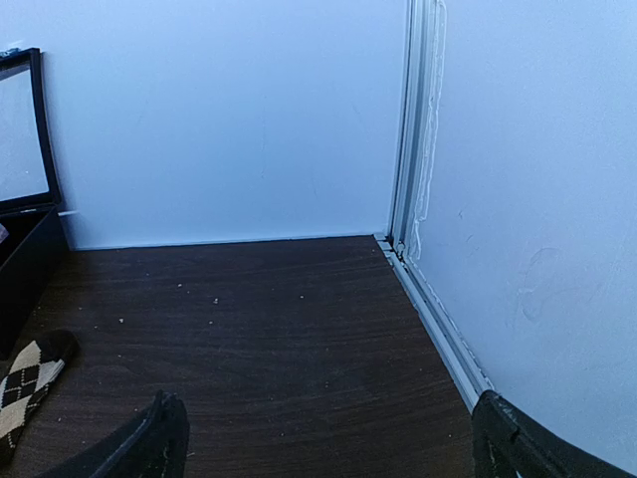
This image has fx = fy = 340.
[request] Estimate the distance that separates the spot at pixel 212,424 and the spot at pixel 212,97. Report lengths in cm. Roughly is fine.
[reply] The distance is about 38 cm.
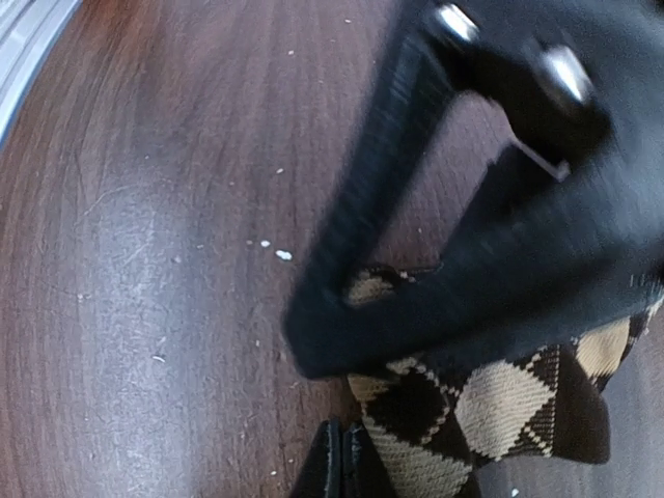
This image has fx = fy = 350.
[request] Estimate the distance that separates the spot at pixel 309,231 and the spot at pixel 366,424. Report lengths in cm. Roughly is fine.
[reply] The distance is about 6 cm.
